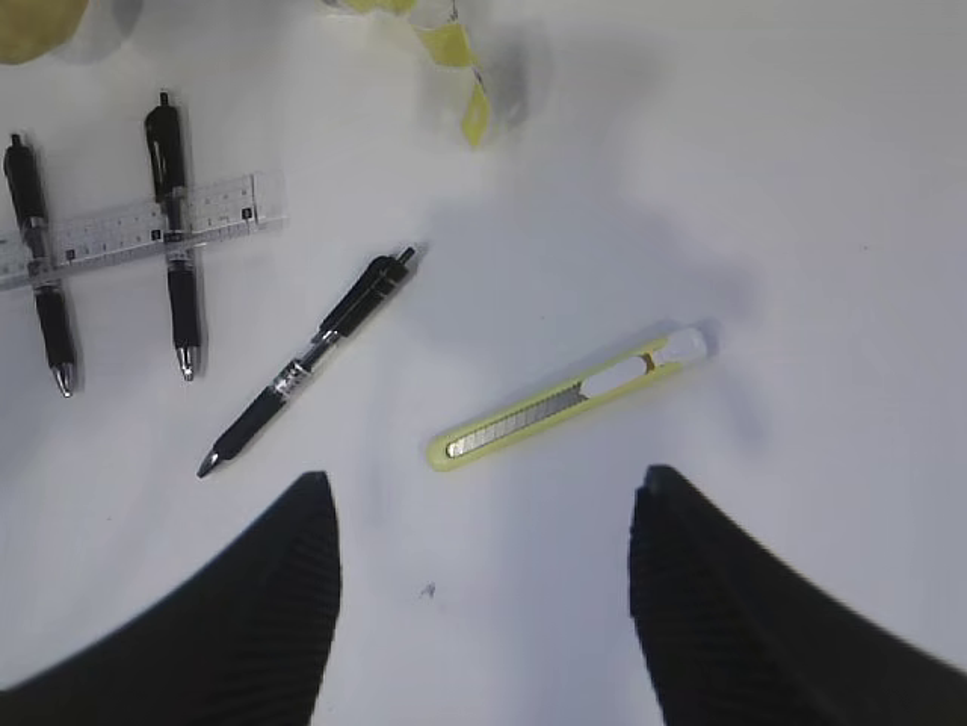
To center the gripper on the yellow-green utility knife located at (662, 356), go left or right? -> right
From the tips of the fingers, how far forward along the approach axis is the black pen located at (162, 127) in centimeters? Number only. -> 28.8
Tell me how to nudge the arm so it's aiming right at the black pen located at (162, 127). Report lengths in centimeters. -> left: 15.3, up: 1.2
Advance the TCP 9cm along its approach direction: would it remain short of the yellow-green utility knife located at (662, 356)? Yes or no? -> yes
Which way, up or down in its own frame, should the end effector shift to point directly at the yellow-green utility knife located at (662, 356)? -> down
